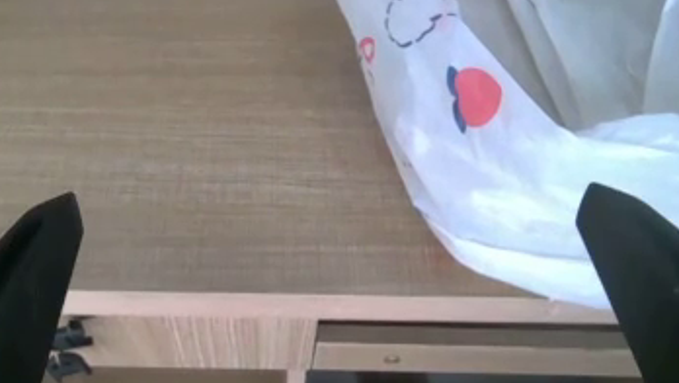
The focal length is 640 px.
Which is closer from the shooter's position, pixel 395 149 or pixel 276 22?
pixel 395 149

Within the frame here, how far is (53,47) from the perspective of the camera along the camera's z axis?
401 mm

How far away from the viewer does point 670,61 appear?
40.2cm

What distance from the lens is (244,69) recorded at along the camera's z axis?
407mm

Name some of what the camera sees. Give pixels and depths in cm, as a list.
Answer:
- shopping bag [541,71]: 41.7 cm

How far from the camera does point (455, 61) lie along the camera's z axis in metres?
0.287

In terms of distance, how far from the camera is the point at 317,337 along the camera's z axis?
0.392 meters

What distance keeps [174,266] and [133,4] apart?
212 mm

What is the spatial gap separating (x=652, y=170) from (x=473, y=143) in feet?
0.231

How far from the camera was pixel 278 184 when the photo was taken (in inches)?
13.96

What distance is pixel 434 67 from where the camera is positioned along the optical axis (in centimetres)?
29.4

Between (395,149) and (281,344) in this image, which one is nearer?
(395,149)

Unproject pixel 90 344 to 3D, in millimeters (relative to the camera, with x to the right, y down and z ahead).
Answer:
(-143, 88, 348)

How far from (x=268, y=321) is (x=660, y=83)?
0.266m

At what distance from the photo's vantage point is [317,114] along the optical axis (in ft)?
1.280

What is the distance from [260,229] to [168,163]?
68 millimetres

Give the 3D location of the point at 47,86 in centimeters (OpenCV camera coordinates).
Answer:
(-18.0, -6.5, 38.0)

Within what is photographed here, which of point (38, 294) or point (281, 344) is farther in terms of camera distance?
point (281, 344)
